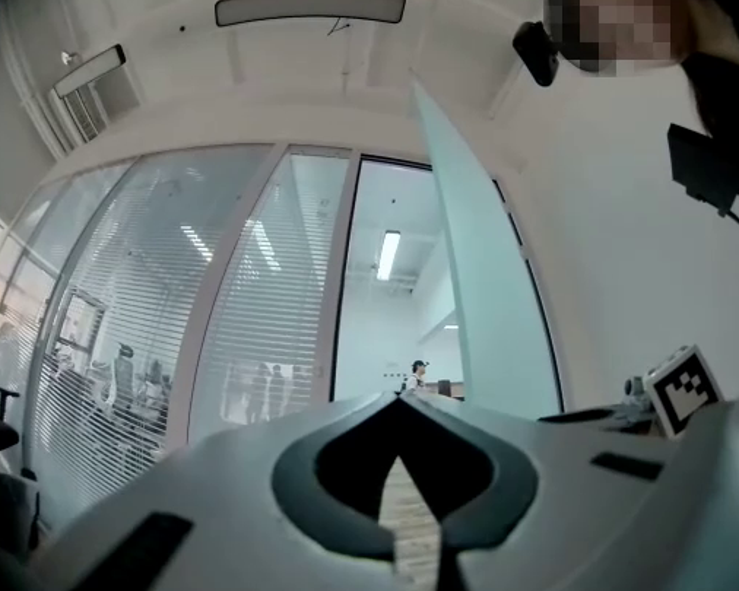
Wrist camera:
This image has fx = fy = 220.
Of the point at (225, 391) and the point at (322, 184), which lies nearer to the camera? Use a full sentence. Comparing the point at (225, 391) with the point at (322, 184), the nearer to the camera is the point at (225, 391).
So how far away from us is the point at (310, 191) in this picture? Round it. Use a full sentence. From where the picture was taken, the point at (310, 191) is about 98 cm away.
the depth at the point at (548, 263)? Round it. Use a full sentence. Seen from the camera, the point at (548, 263) lies at a depth of 92 cm.
In the actual world, the point at (310, 191) is how far from the point at (322, 184)? Round it. Use a full sentence. The distance of the point at (310, 191) from the point at (322, 184) is about 8 cm.
Give me the range from the camera to the point at (438, 88). Round it. Use a full sentence. In this image, the depth of the point at (438, 88) is roughly 166 cm.
How far away from the viewer does the point at (308, 183) sit? Round it. Use a full sentence. In camera coordinates, the point at (308, 183) has a depth of 101 cm.
How much distance separates the camera from the point at (418, 223)? Round it. Answer in a sentence. The distance between the camera and the point at (418, 223) comes out to 343 cm.
